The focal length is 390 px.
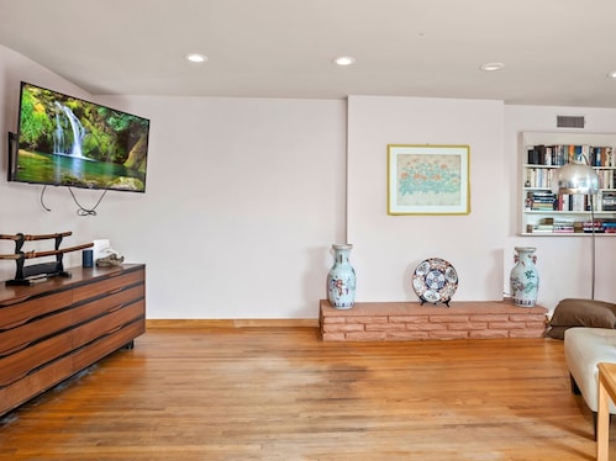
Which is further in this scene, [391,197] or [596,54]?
[391,197]

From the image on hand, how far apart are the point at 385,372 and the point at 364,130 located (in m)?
2.49

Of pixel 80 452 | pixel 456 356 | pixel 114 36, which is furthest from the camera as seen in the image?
pixel 456 356

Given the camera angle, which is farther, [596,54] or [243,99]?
[243,99]

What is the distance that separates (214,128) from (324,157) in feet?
4.10

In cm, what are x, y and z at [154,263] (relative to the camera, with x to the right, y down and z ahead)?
(-167, 35, 438)

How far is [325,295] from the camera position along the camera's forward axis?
4.41m

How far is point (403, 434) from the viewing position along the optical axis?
2223 mm

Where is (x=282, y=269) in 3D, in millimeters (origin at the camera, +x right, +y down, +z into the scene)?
(-280, 430, 4396)

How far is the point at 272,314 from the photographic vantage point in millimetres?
4411

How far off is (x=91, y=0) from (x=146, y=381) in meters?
2.57

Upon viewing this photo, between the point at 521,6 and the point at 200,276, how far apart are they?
3753 millimetres

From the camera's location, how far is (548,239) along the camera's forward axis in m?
4.46

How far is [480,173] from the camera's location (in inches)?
167

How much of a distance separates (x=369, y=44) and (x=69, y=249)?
9.13ft

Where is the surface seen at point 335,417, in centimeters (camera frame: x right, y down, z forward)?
(17, 115, 243)

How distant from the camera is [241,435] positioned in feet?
7.41

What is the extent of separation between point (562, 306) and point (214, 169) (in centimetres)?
398

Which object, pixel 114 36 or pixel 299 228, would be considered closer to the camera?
pixel 114 36

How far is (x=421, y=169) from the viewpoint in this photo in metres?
4.22

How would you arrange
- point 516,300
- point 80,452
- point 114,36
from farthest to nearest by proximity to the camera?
point 516,300 → point 114,36 → point 80,452

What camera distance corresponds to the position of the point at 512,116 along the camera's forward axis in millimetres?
4416

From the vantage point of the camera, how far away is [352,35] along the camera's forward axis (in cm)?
268
